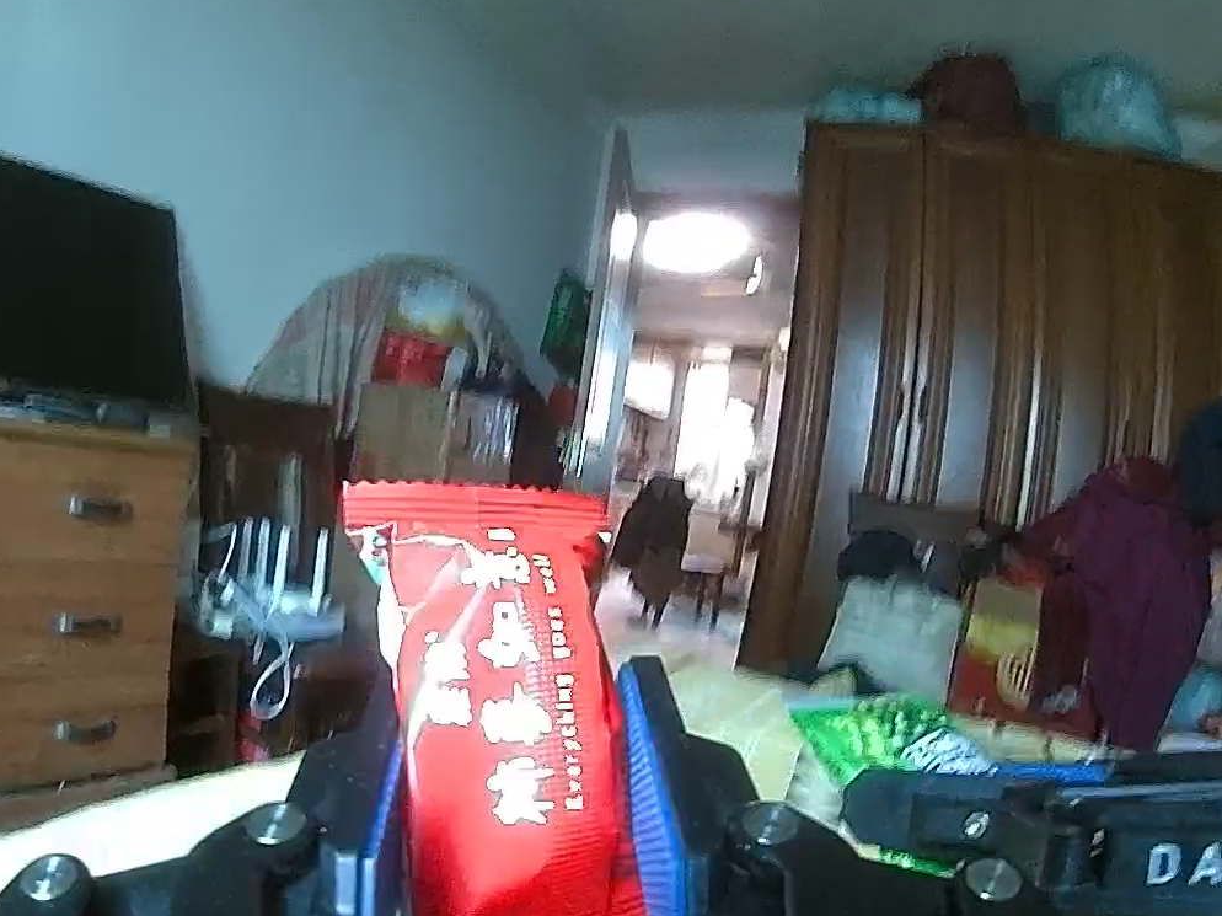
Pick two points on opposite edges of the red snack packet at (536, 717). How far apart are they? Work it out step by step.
True span ≈ 2.9 cm
Edge pixels: (405, 733), (616, 708)
Span in pixels = √((616 − 405)² + (733 − 708)²) = 212 px
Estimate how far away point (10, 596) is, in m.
0.901
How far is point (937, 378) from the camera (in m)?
1.997
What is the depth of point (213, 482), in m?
1.577
